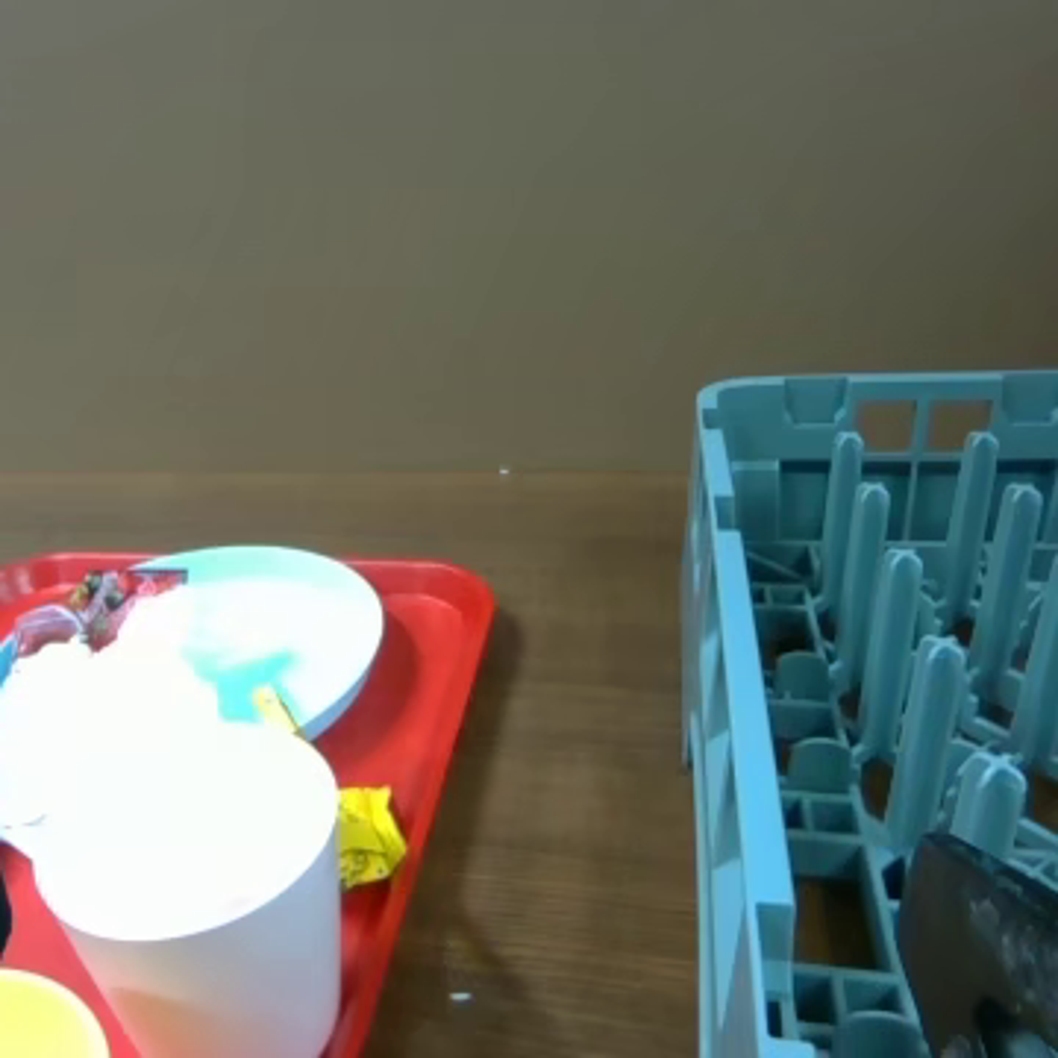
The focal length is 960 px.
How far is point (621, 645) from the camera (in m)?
0.45
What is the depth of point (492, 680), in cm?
43.3
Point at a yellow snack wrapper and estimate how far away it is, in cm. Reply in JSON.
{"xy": [371, 833], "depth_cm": 33.0}
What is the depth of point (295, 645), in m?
0.46
